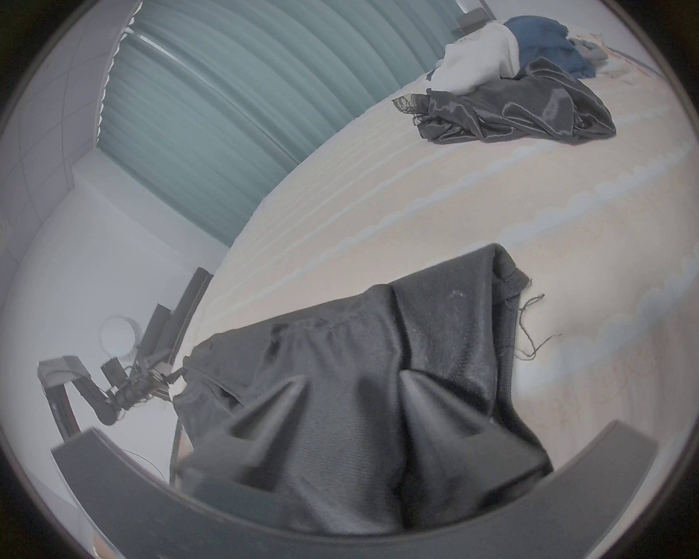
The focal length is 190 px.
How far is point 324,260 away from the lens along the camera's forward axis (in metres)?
0.222

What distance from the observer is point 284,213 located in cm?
54.2

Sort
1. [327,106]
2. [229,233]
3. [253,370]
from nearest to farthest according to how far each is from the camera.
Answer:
[253,370]
[327,106]
[229,233]

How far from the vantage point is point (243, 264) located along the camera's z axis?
1.850ft

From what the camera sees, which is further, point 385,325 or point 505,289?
point 385,325

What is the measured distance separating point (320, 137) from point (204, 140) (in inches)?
43.63

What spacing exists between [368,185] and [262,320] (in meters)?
0.247

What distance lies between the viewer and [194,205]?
1783mm

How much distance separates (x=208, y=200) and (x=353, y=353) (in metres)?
2.452

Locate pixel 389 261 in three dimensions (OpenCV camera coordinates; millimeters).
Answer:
(33, -15, 153)

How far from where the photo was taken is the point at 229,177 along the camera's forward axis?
1524 millimetres

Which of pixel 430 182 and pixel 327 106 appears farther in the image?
pixel 327 106

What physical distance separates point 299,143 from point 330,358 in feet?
5.483

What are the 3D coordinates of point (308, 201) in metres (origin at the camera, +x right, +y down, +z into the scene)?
(-0.098, -0.185, 0.426)

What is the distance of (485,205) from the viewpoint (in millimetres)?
117

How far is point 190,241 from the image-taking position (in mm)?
1896

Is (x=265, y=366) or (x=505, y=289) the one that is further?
(x=265, y=366)

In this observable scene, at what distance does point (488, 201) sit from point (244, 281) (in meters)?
0.495

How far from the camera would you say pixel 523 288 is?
7.3 centimetres

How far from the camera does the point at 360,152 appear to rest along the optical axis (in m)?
0.378

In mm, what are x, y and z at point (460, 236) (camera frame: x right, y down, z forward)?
(79, -31, 120)

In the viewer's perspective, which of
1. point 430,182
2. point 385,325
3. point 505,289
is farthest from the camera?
point 430,182

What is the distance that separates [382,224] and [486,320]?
0.138m
